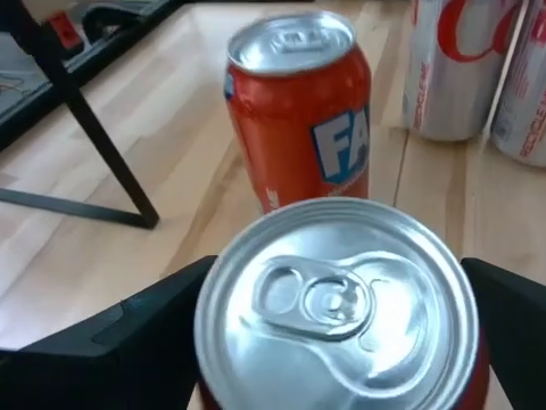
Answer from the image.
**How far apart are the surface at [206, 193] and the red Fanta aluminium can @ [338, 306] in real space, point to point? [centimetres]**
21.9 centimetres

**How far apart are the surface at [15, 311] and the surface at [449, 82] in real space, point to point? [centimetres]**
30.8 centimetres

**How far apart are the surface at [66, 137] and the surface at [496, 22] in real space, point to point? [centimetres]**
36.5 centimetres

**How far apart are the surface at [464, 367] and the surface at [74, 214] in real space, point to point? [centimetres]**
29.1 centimetres

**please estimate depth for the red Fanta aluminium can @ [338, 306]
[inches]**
2.8 inches

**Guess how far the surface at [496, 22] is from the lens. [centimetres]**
19.9 centimetres

